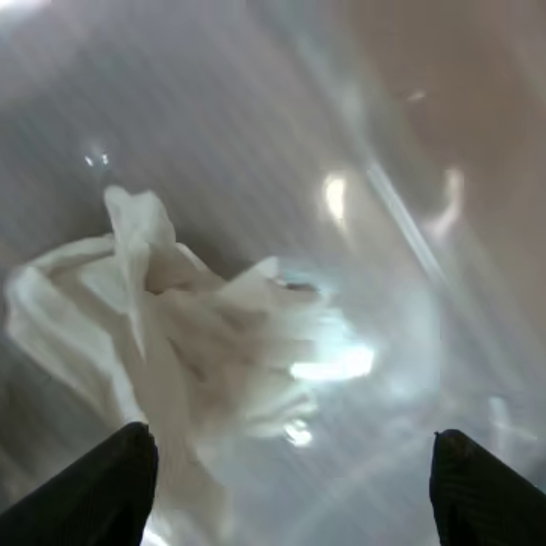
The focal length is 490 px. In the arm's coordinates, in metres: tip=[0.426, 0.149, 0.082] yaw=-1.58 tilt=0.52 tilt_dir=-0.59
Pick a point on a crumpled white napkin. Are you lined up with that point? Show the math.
Crumpled white napkin: at (173, 342)
Where the gripper would land: (224, 364)
Gap right in the image: about -0.017 m
Gap up in the image: about 0.009 m
Image right, in the arm's axes = (cos(yaw), sin(yaw)) = (cos(-1.58), sin(-1.58)) = (-0.009, -1.000)
Image up, in the arm's axes = (-sin(yaw), cos(yaw)) = (1.000, -0.009)
Move = gap right * image right + gap up * image up = -0.017 * (-0.009, -1.000) + 0.009 * (1.000, -0.009) = (0.009, 0.017) m
Target = tip + move = (0.426, 0.149) + (0.009, 0.017) = (0.435, 0.166) m
Length of the move = sqrt(0.009^2 + 0.017^2) = 0.019 m
Lined up (within 0.02 m)? 0.019 < 0.02, so yes
